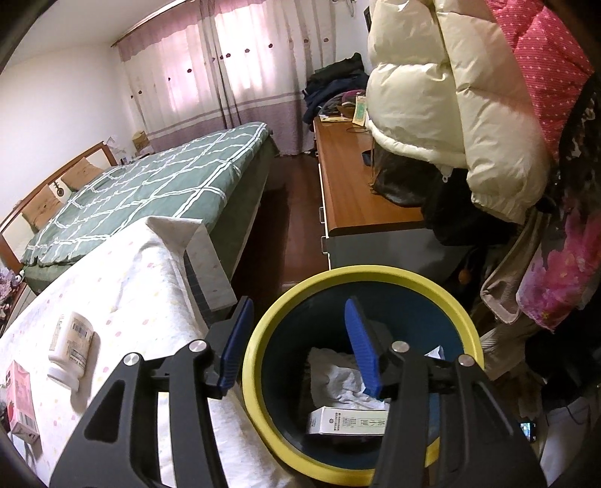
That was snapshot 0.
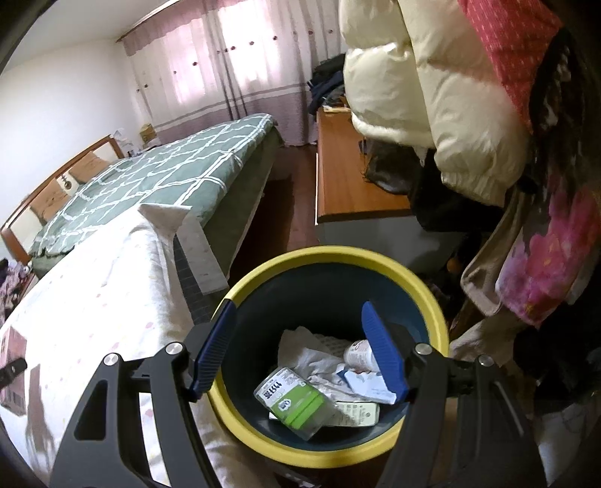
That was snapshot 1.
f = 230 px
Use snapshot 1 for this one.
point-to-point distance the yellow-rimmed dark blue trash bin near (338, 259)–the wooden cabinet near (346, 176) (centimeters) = 48.1
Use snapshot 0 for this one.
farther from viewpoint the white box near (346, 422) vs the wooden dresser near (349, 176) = wooden dresser
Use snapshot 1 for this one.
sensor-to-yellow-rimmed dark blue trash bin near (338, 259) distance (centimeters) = 27.3
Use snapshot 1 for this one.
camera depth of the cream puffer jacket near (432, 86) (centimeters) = 14.2
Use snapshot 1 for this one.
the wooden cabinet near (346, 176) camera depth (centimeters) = 68.3
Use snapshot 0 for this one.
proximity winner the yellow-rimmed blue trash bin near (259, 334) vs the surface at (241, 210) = yellow-rimmed blue trash bin near (259, 334)
